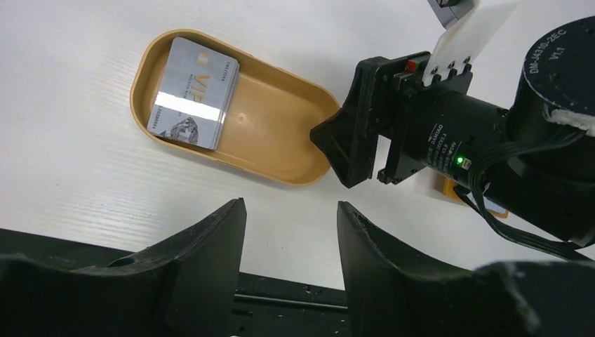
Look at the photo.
> quick q: pixel x=203, y=57 farther from cam than the orange oval tray seen at x=281, y=144?
[A] No [B] Yes
[A]
> Determine the distance from pixel x=300, y=15 to the orange oval tray seen at x=281, y=144.
[A] 46.7 inches [B] 11.4 inches [C] 23.0 inches [D] 5.6 inches
[D]
> Camera-wise, pixel x=349, y=281 or pixel x=400, y=269, which is closer?
[A] pixel x=400, y=269 [B] pixel x=349, y=281
[A]
> Estimate depth: pixel x=114, y=22.
[A] 10.7 inches [B] 19.3 inches [C] 34.5 inches
[A]
> Distance of pixel x=300, y=15 from the lens?
[A] 13.0 inches [B] 7.2 inches [C] 23.6 inches
[A]
> Under 7 inches from the camera, pixel x=388, y=219?
[A] No [B] Yes
[A]
> Could you estimate how far pixel x=355, y=15 is from the camera?
[A] 13.9 inches [B] 25.9 inches
[A]
> Let me check the distance from pixel x=355, y=15 to pixel x=203, y=57.
[A] 7.5 inches [B] 3.4 inches
[A]
